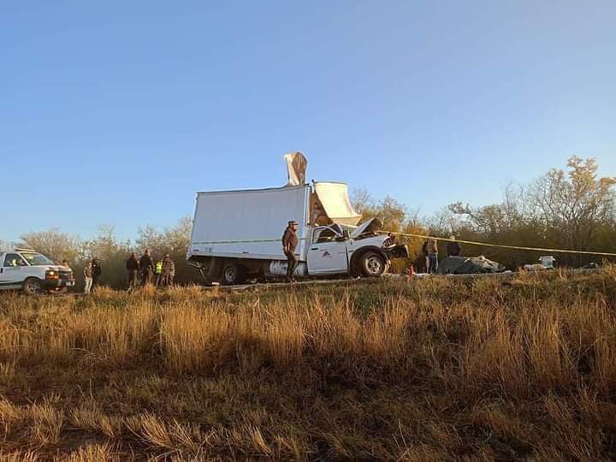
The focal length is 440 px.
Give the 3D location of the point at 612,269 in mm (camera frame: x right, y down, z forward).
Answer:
(5640, 706, 8211)

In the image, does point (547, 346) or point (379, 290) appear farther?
point (379, 290)

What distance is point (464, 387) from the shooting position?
3723 millimetres

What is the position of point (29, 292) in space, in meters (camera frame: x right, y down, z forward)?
(-10.49, 2.30, 16.67)

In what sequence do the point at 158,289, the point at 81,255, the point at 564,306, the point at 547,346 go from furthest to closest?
the point at 81,255 > the point at 158,289 > the point at 564,306 > the point at 547,346

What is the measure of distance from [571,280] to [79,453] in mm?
7611

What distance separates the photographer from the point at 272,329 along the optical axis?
5094 mm

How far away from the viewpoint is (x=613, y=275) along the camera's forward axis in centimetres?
721

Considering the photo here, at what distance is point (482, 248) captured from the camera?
2603 centimetres

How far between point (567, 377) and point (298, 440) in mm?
2274

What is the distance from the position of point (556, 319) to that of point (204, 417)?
3519 millimetres

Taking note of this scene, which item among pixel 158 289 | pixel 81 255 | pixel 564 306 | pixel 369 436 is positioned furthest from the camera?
pixel 81 255

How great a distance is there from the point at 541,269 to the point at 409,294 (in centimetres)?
491

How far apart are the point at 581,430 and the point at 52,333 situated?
21.3ft

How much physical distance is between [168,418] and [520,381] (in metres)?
2.97

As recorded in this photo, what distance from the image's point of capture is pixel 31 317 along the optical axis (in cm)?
759

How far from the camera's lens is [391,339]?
4.68m

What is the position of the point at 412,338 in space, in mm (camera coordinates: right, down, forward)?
(1163, 1192, 4914)

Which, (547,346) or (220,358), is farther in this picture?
(220,358)

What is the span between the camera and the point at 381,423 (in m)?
3.44

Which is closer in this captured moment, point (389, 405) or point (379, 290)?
point (389, 405)

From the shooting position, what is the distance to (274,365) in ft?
16.0

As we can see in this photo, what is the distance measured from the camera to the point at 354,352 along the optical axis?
15.4 feet
